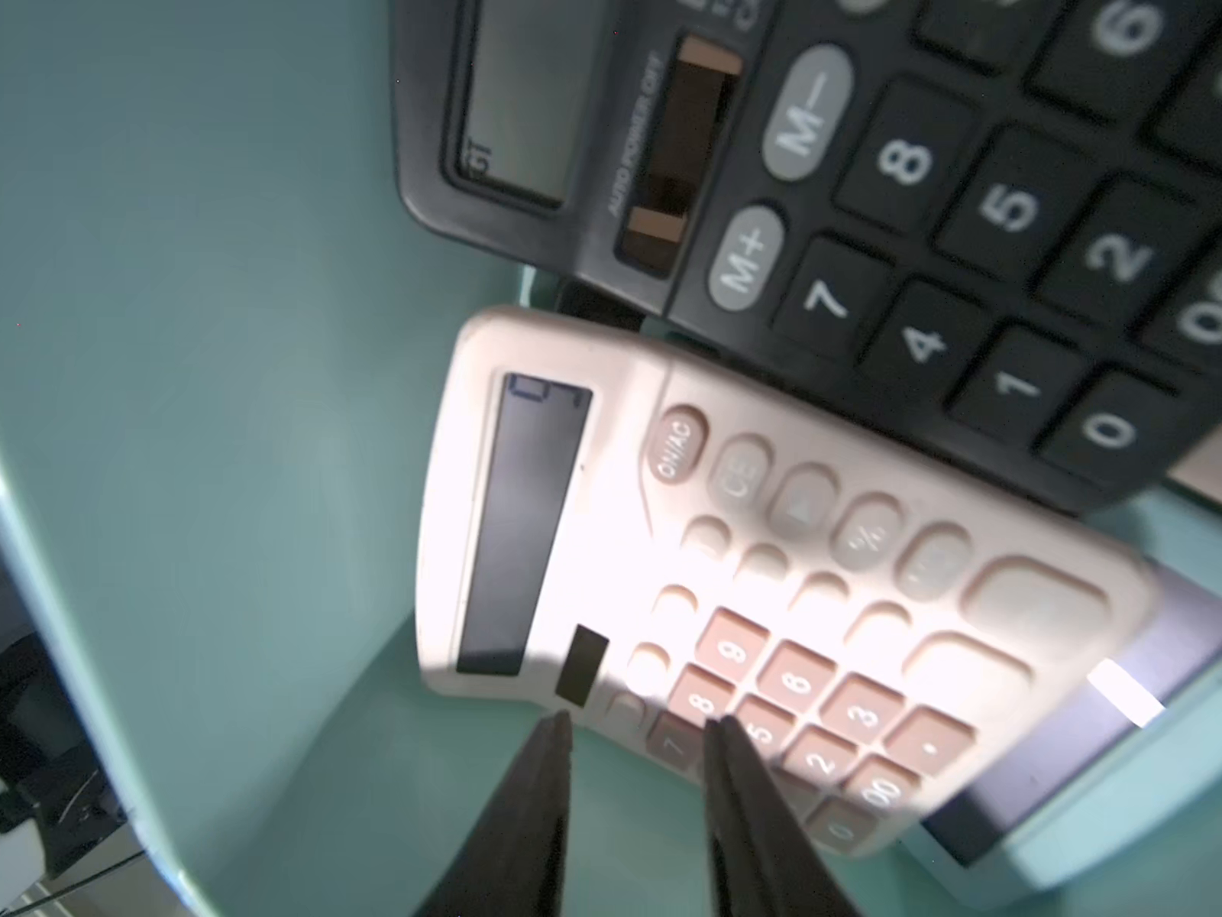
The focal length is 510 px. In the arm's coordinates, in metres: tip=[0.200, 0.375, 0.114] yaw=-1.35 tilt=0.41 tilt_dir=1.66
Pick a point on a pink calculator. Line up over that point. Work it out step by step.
Pink calculator: pixel (803, 596)
Where the gripper would land: (701, 619)
Error right in the image ≈ 0.022 m
Error up in the image ≈ 0.011 m
Image right, in the arm's axes = (cos(yaw), sin(yaw)) = (cos(-1.35), sin(-1.35)) = (0.219, -0.976)
Image up, in the arm's axes = (-sin(yaw), cos(yaw)) = (0.976, 0.219)
Move = error right × image right + error up × image up = 0.022 × (0.219, -0.976) + 0.011 × (0.976, 0.219) = (0.016, -0.019) m
Target = tip + move = (0.200, 0.375) + (0.016, -0.019) = (0.216, 0.356) m
Distance to move = √(0.016² + (-0.019)²) = 0.025 m
Lined up already (within 0.02 m)? 0.025 ≥ 0.02, so no
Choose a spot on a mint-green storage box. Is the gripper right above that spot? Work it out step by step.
Mint-green storage box: pixel (169, 397)
Where the gripper would land: (701, 619)
Error right in the image ≈ -0.069 m
Error up in the image ≈ 0.059 m
Image right, in the arm's axes = (cos(yaw), sin(yaw)) = (cos(-1.35), sin(-1.35)) = (0.219, -0.976)
Image up, in the arm's axes = (-sin(yaw), cos(yaw)) = (0.976, 0.219)
Move = error right × image right + error up × image up = -0.069 × (0.219, -0.976) + 0.059 × (0.976, 0.219) = (0.042, 0.080) m
Target = tip + move = (0.200, 0.375) + (0.042, 0.080) = (0.242, 0.455) m
Distance to move = √(0.042² + 0.080²) = 0.090 m
Lined up (within 0.02 m)? 0.090 ≥ 0.02, so no
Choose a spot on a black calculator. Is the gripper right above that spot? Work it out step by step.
Black calculator: pixel (1042, 238)
Where the gripper would land: (701, 619)
Error right in the image ≈ 0.048 m
Error up in the image ≈ 0.081 m
Image right, in the arm's axes = (cos(yaw), sin(yaw)) = (cos(-1.35), sin(-1.35)) = (0.219, -0.976)
Image up, in the arm's axes = (-sin(yaw), cos(yaw)) = (0.976, 0.219)
Move = error right × image right + error up × image up = 0.048 × (0.219, -0.976) + 0.081 × (0.976, 0.219) = (0.090, -0.029) m
Target = tip + move = (0.200, 0.375) + (0.090, -0.029) = (0.290, 0.346) m
Distance to move = √(0.090² + (-0.029)²) = 0.095 m
Lined up (within 0.02 m)? 0.095 ≥ 0.02, so no
